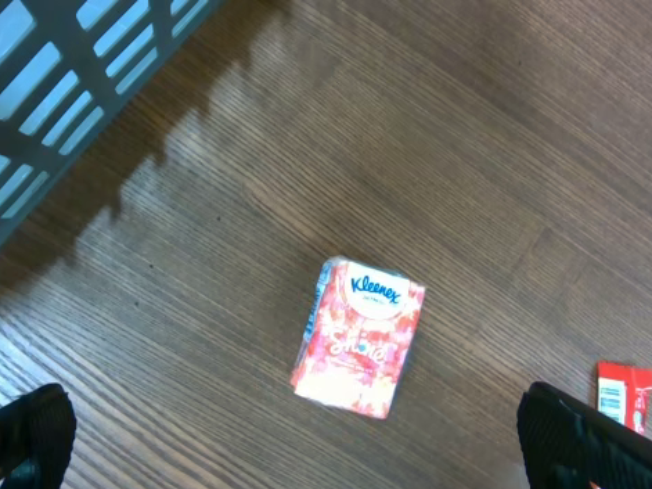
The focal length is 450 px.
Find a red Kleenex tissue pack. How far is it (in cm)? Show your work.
Location: (370, 299)
Opposite edges: (336, 406), (377, 269)
Span in the image = √((377 - 336)² + (406 - 269)²) = 143 px
Actual span ≈ 7.4 cm
Depth = focal length × actual span / span in the image = 450 × 7.4 / 143 = 23.3 cm
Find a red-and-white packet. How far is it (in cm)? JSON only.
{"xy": [625, 388], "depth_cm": 28.6}
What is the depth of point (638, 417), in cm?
28.6
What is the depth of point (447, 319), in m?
0.272
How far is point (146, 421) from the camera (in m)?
0.247
